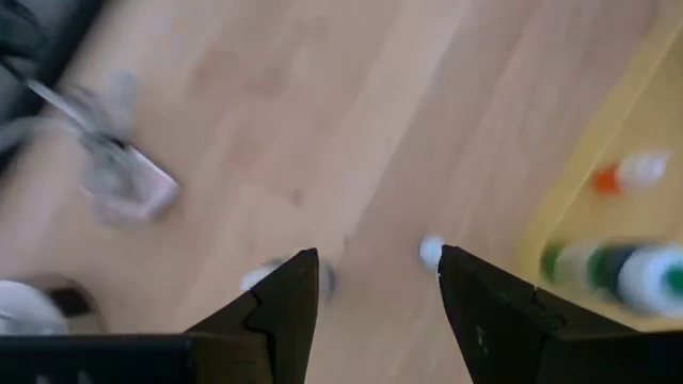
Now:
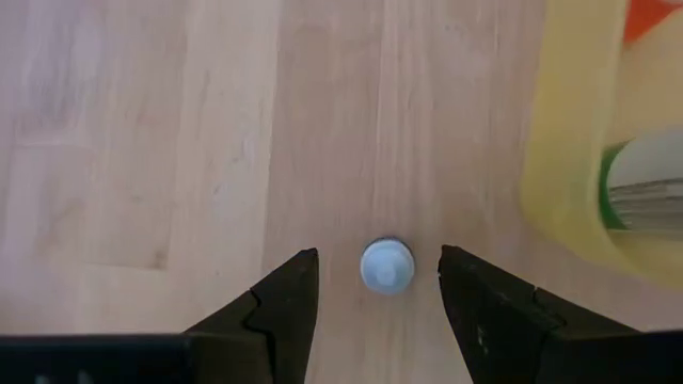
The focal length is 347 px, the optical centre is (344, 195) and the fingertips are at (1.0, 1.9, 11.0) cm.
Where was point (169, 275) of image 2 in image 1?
[299, 209]
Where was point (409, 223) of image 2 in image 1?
[450, 231]
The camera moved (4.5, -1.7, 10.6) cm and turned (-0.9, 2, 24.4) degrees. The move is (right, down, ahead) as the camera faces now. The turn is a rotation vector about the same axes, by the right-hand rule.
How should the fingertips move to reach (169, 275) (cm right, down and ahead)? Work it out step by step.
Same point in image 1: (299, 209)
Lens distortion: small
Corrected for the turn = (299, 209) rotated by (0.9, -2, -24.4) degrees = (296, 224)
Parallax in x = 296 - 169 = 127 px
Pixels from centre = 296 - 344 = -48 px
Depth = (focal length * move right - pixels from centre * move ahead) / parallax = (347 * 4.5 - (-48) * 10.6) / 127 = (1561.5 - (-508.8)) / 127 = 2070.3 / 127 = 16.3 cm
Right of the camera = (x - centre x) * depth / focal length = (169 - 344) * 16.3 / 347 = -8.2 cm
Down from the camera = (y - centre y) * depth / focal length = (275 - 195) * 16.3 / 347 = 3.8 cm
From the fingertips = (right, down, depth) - fingertips = (-8.2, 3.8, 16.3) - (1.0, 1.9, 11.0) = (-9.2, 1.9, 5.3) cm
Would closing now pinch that exact spot? no
